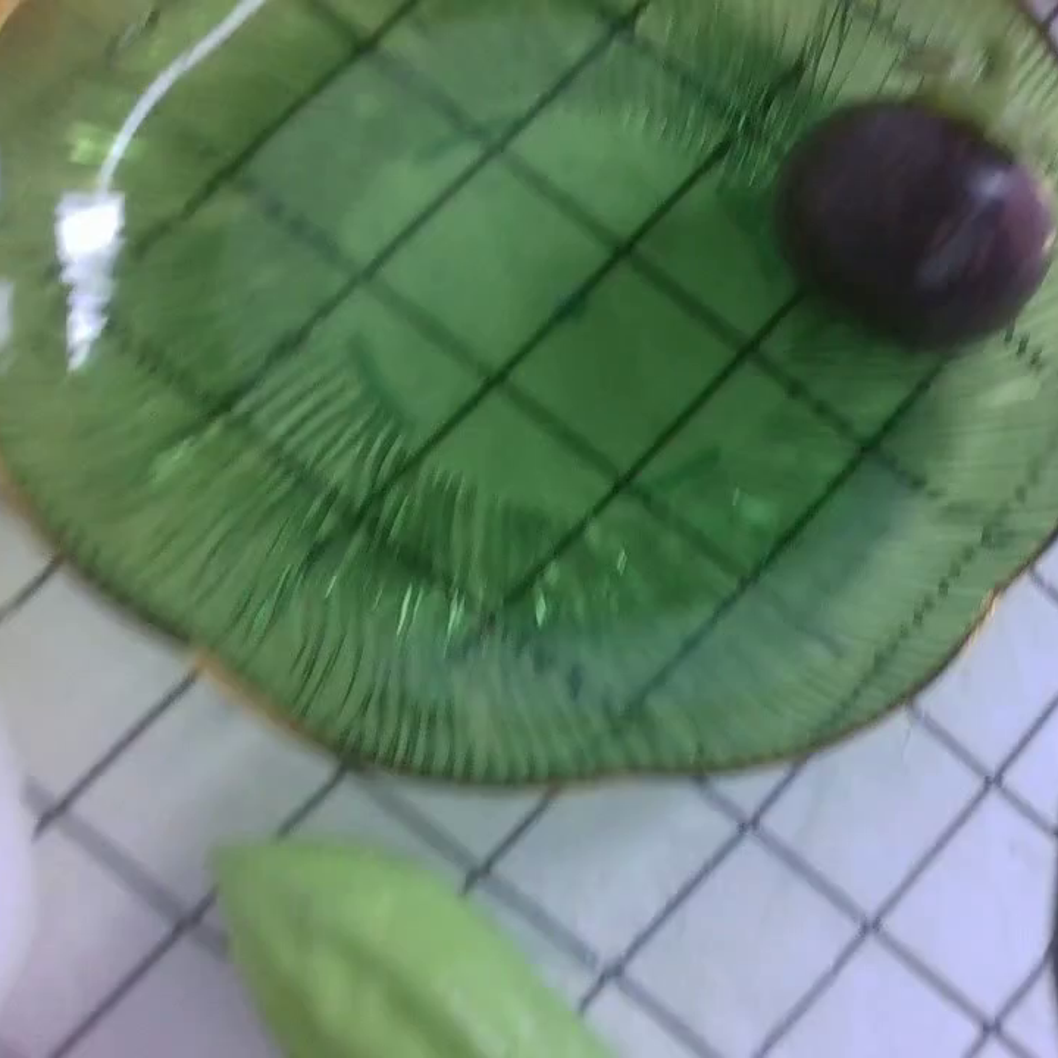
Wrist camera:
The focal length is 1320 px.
Prompt: Where along the depth axis is the dark purple mangosteen, counting from the camera, in cm? Roughly is fine. Digits only.
Response: 30

Prompt: What gripper opening do I need for the dark purple mangosteen, in cm? Roughly is fine. Digits only.
Response: 7

